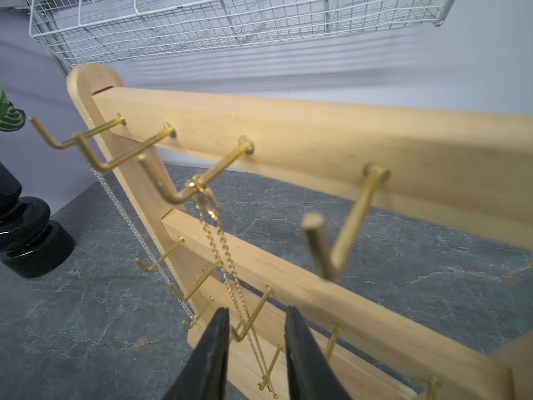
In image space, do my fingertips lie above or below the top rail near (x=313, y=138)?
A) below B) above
A)

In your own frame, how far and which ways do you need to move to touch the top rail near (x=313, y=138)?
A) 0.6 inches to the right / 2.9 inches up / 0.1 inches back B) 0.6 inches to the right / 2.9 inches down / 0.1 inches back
A)

